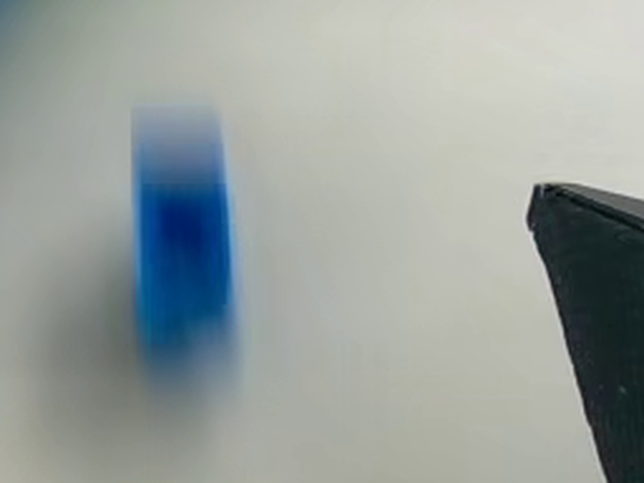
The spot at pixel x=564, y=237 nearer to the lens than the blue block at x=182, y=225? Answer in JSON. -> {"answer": true}
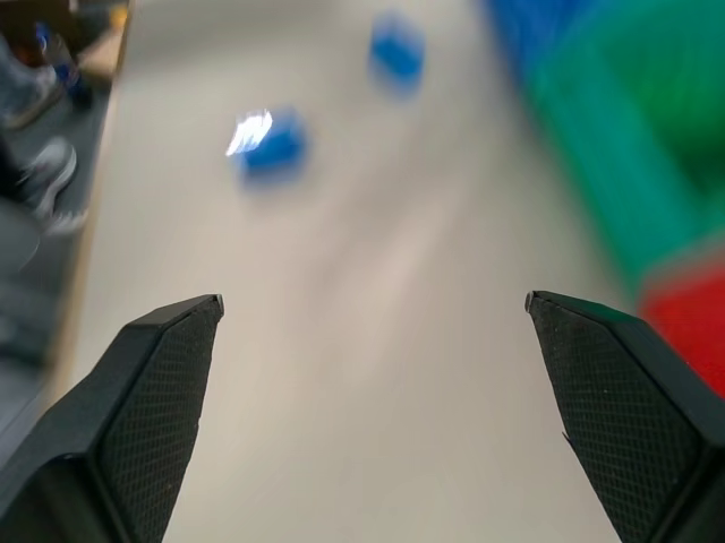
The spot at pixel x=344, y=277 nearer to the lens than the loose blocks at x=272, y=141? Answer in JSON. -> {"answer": true}
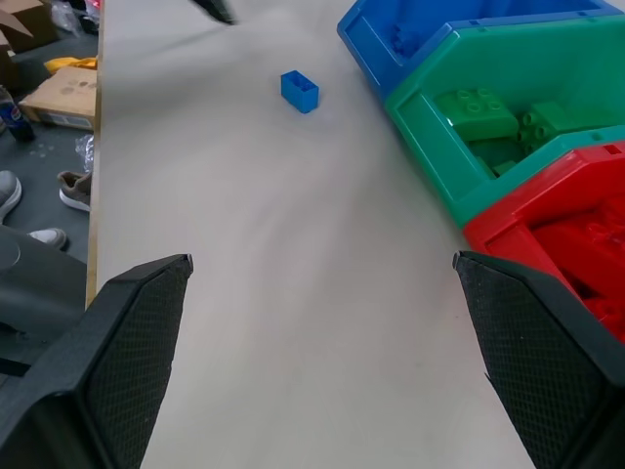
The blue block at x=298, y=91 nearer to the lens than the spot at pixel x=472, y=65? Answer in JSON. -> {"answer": false}
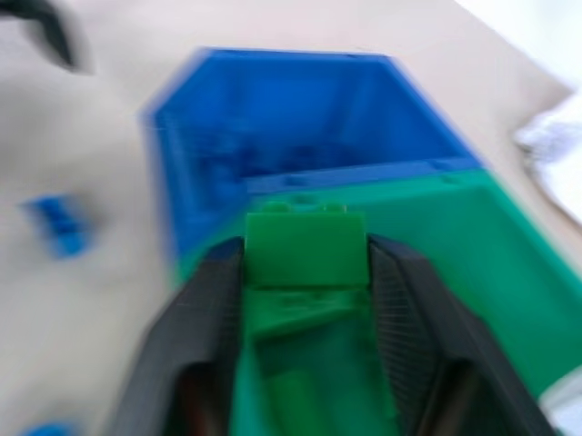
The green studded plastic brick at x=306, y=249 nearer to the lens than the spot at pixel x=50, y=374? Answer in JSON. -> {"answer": true}
